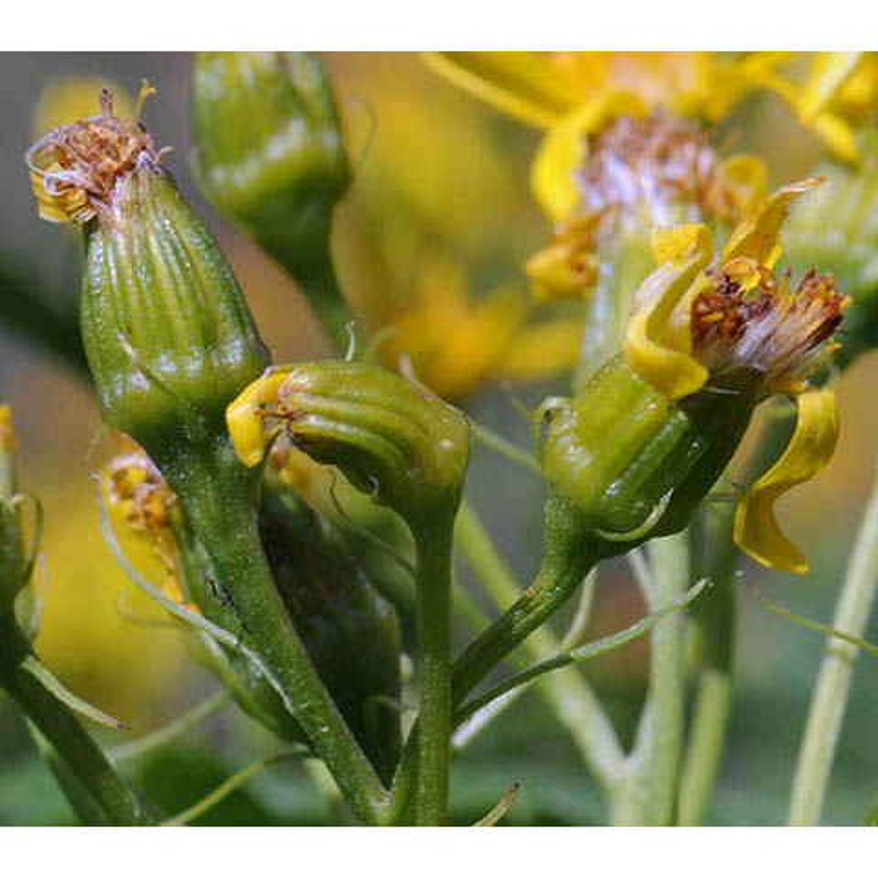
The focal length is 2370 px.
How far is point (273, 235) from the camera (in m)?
0.12
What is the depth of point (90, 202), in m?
0.10
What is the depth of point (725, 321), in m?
0.09
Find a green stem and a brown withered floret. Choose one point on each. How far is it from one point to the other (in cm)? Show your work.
Green stem: at (719, 644), depth: about 11.7 cm
Brown withered floret: at (765, 321), depth: about 9.2 cm
Offset in the image plane: about 1.5 cm
Depth offset = 11.7 - 9.2 = 2.5 cm
Total distance = sqrt(offset in the image plane^2 + depth offset^2) = sqrt(1.5^2 + 2.5^2) = 2.9 cm
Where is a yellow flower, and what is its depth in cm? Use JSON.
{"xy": [745, 348], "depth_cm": 9.2}
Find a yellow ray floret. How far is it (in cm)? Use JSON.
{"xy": [787, 478], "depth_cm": 9.4}
